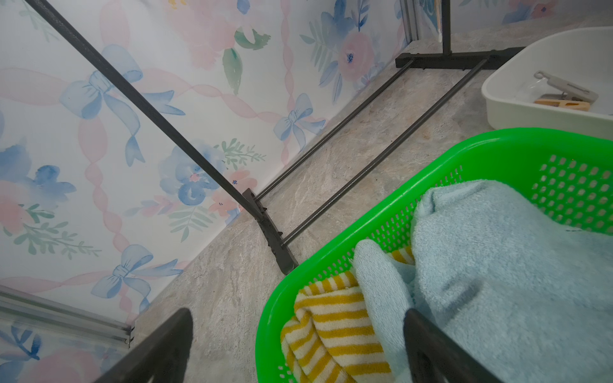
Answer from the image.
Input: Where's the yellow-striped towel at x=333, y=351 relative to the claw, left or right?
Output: right
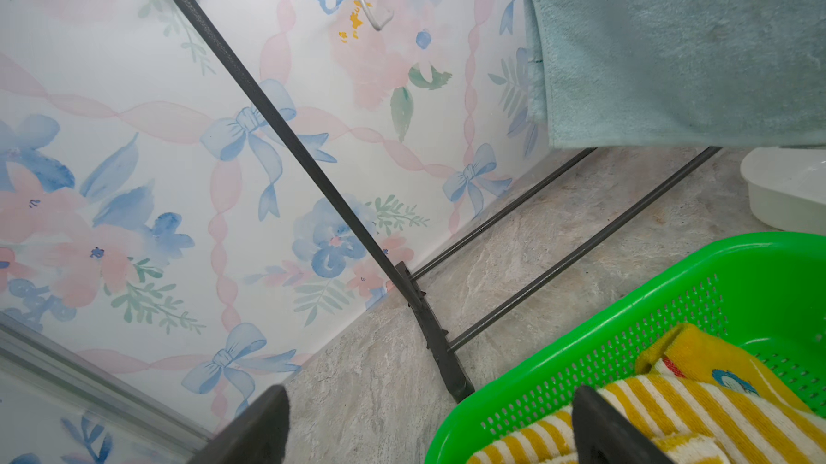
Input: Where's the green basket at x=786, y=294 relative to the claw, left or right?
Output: right
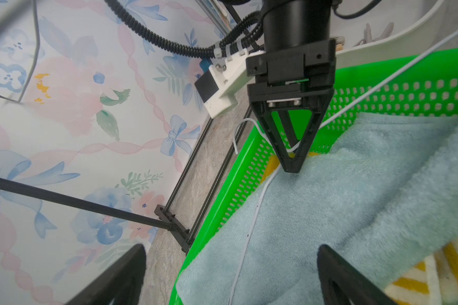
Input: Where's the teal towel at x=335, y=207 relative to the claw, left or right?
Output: right
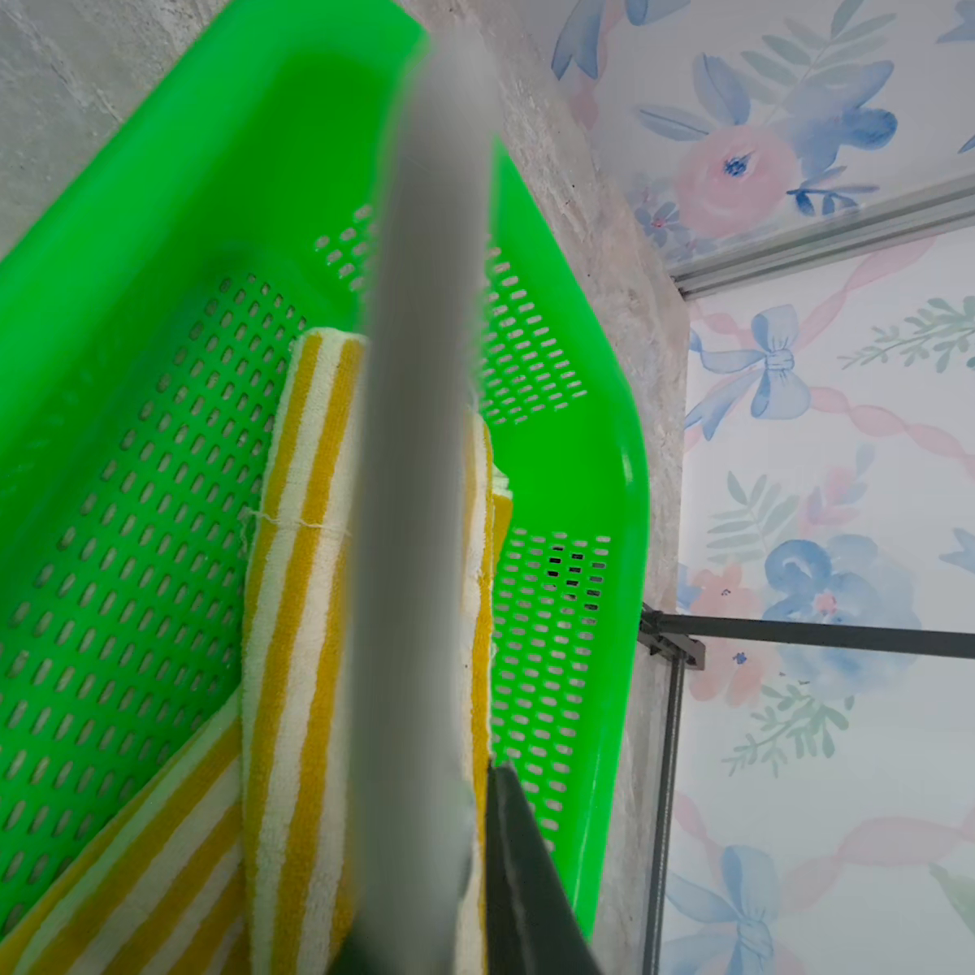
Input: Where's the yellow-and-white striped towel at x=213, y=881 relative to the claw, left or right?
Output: left
